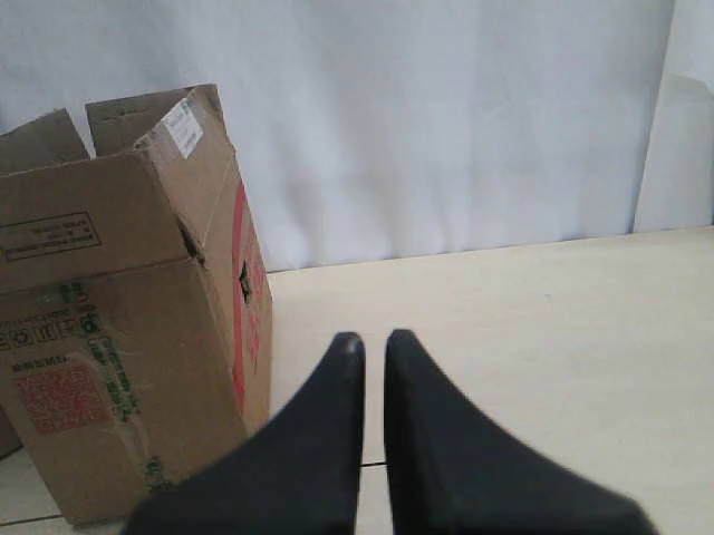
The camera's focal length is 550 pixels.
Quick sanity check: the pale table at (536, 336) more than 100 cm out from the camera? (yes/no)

no

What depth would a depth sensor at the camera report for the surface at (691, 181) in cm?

around 64.7 cm

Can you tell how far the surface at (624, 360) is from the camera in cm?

around 45.6 cm

